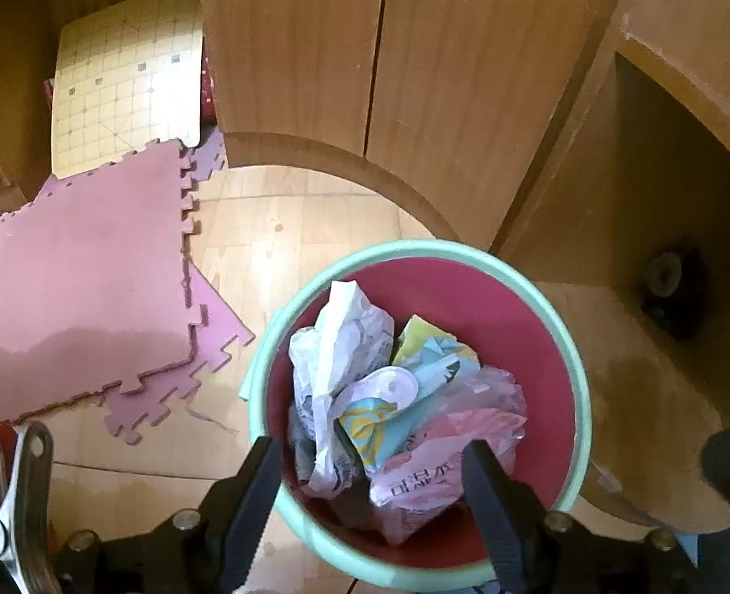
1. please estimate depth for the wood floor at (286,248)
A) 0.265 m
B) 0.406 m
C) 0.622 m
C
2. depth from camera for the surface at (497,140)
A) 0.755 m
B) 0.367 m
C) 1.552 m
B
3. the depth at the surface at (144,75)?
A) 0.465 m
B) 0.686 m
B
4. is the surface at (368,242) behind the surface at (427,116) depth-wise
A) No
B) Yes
B
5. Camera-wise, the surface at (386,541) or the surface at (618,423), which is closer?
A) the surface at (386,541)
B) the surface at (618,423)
A
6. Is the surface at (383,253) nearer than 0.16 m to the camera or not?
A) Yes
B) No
B
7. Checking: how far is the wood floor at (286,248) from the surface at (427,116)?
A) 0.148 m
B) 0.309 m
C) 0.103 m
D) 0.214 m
B
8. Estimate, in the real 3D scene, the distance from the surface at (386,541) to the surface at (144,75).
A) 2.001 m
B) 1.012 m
B
